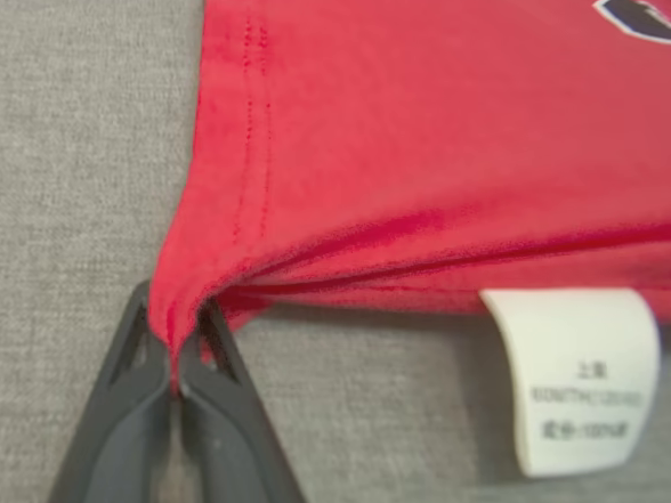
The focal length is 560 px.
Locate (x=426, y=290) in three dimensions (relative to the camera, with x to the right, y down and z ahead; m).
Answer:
(0.016, 0.007, 0.112)

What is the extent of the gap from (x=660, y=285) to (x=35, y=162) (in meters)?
0.13

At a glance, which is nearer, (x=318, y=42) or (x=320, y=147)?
(x=320, y=147)

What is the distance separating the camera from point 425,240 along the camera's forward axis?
119 millimetres

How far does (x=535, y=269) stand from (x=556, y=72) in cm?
8.0

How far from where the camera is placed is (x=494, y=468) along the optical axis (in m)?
0.10

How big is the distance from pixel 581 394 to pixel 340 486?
0.129 feet

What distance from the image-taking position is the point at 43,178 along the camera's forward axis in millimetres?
111

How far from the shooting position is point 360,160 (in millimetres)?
134

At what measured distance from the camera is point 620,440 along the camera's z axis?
10.1 cm

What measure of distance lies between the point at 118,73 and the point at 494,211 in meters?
0.10

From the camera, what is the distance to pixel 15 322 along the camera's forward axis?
90 mm

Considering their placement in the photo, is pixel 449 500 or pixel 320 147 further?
pixel 320 147

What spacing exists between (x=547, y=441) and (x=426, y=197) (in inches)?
2.02

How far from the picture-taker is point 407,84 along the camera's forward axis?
0.16 meters

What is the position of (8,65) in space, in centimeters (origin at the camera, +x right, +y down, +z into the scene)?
(-8.5, -5.0, 13.2)

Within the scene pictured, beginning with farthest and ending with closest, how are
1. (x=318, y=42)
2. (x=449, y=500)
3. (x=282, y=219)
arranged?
(x=318, y=42), (x=282, y=219), (x=449, y=500)

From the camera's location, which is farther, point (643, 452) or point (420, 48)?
point (420, 48)

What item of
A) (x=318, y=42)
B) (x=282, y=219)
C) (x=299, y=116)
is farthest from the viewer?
(x=318, y=42)

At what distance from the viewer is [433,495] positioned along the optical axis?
95 millimetres

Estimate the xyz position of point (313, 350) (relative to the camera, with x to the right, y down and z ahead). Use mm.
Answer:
(-4, 18, 104)

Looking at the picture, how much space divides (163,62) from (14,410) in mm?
103

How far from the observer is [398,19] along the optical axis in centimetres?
17.7
